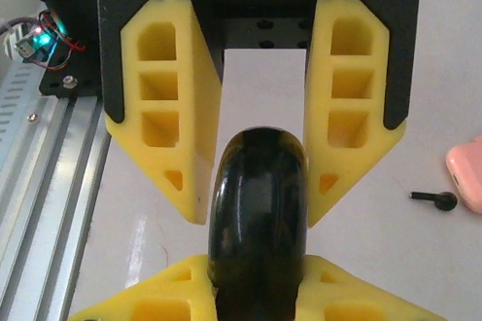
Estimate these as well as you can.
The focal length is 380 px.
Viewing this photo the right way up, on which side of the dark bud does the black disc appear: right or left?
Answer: left
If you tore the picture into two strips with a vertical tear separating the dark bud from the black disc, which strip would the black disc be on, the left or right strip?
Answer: left
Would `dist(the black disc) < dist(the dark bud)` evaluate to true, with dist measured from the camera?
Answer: yes
